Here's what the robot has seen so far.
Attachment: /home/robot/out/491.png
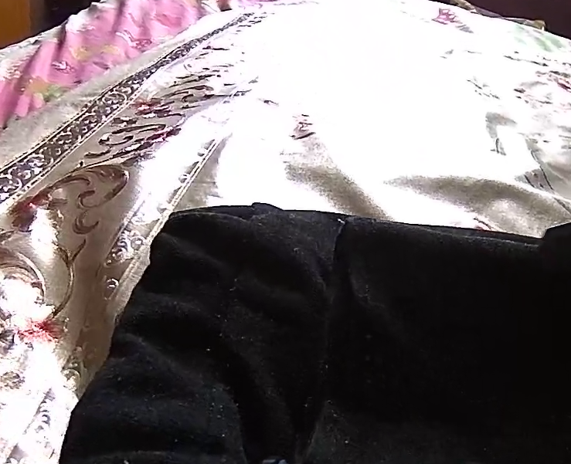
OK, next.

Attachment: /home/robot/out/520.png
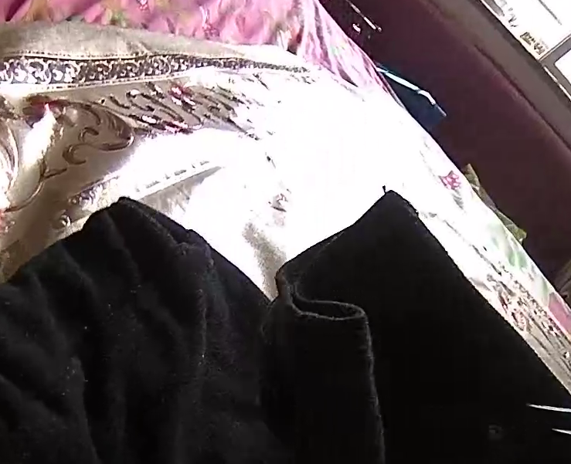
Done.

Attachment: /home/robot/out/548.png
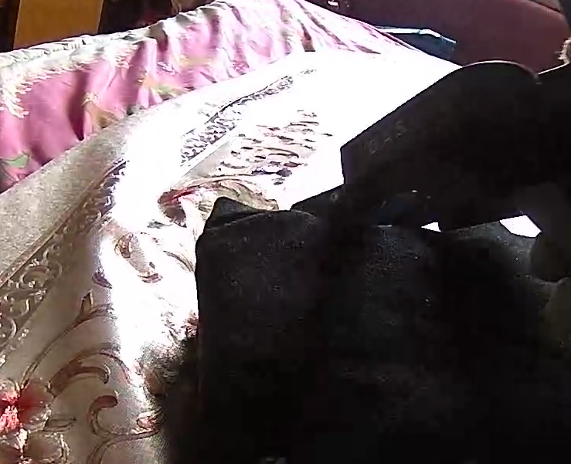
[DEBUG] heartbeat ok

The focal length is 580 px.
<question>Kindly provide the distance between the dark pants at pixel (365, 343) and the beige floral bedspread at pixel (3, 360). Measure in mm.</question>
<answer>The distance is about 140mm.</answer>
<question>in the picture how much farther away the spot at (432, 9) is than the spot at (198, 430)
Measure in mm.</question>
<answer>1839mm farther.</answer>
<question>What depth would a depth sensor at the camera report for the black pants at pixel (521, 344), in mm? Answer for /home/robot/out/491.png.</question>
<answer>It's about 182mm away.</answer>
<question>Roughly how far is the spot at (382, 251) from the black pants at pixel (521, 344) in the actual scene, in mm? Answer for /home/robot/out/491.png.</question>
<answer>59mm</answer>
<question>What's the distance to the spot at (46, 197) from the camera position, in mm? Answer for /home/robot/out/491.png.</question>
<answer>I'd say 325mm.</answer>
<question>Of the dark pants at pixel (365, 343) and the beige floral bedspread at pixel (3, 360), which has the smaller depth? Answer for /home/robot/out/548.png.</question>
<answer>The dark pants is nearer the lens.</answer>
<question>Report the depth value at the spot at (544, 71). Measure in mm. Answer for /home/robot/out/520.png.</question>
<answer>About 2128mm.</answer>
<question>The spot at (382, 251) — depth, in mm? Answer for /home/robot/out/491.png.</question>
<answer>It's 205mm away.</answer>
